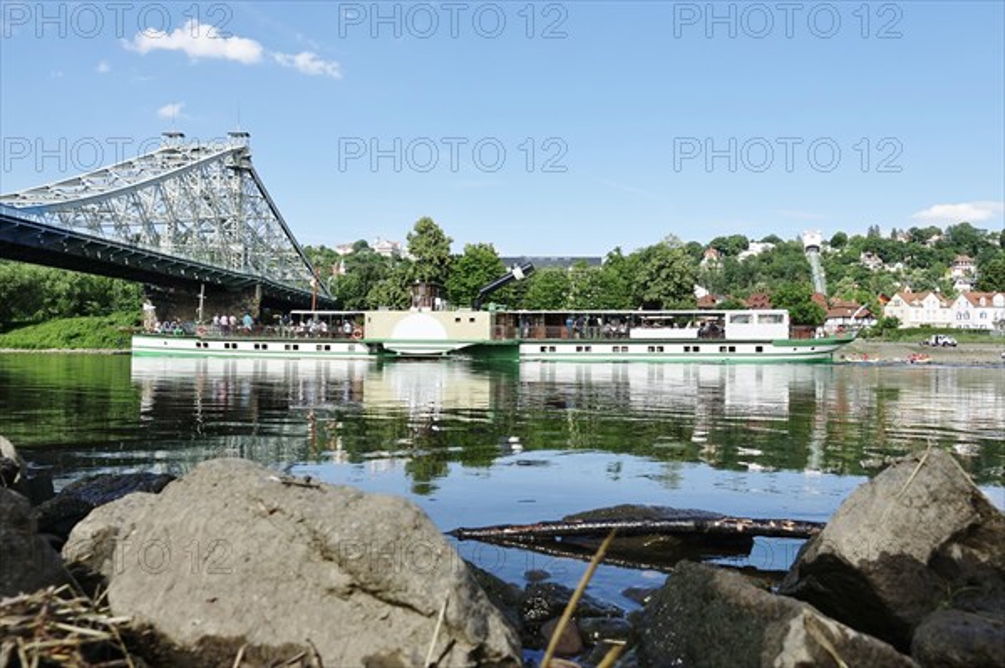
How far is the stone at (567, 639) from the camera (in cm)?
584.6
